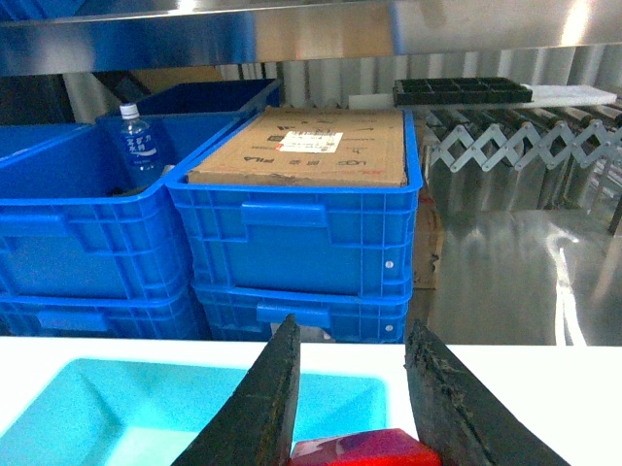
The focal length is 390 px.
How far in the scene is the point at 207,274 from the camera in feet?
1.811

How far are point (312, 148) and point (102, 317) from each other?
1.315 feet

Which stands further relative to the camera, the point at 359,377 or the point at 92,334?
the point at 92,334

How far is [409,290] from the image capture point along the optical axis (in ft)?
1.727

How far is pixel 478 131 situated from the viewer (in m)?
1.243

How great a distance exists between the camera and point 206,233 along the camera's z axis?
0.516 m

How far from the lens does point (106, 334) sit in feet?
1.908

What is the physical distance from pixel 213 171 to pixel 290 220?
0.131 metres

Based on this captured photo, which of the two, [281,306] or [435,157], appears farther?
[435,157]

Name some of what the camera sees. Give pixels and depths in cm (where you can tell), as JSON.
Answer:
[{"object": "red block", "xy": [364, 449]}, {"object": "pale turquoise blue box", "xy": [118, 409], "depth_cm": 41.5}, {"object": "shelf", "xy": [293, 33]}]

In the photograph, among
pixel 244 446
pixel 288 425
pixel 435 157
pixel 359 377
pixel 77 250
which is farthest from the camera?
pixel 435 157

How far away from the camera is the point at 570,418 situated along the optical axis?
424 millimetres

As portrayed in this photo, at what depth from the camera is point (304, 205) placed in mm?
463

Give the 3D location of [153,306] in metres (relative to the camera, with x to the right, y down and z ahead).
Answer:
(-0.224, 0.088, 0.533)

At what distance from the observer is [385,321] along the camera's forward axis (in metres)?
0.541

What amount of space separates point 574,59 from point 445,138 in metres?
0.895

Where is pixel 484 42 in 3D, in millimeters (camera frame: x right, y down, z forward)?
(259, -310, 599)

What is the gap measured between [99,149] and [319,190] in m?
0.602
